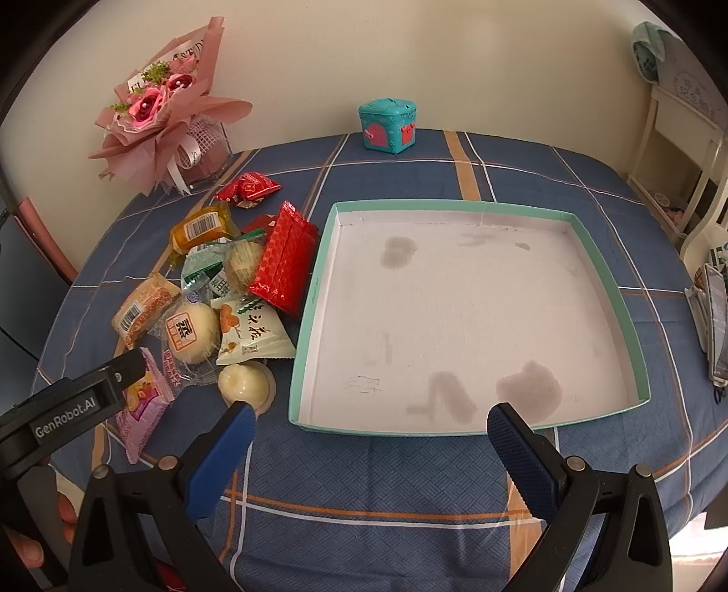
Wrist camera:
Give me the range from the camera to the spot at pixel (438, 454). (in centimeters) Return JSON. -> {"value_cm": 17.3}
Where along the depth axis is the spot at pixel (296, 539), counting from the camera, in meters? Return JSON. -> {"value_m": 0.147}
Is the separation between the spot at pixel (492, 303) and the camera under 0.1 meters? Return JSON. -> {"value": false}
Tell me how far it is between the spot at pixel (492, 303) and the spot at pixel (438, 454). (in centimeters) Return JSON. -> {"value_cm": 13.8}
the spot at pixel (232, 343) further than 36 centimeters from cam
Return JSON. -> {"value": false}
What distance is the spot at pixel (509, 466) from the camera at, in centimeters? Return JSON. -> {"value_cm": 8.1}
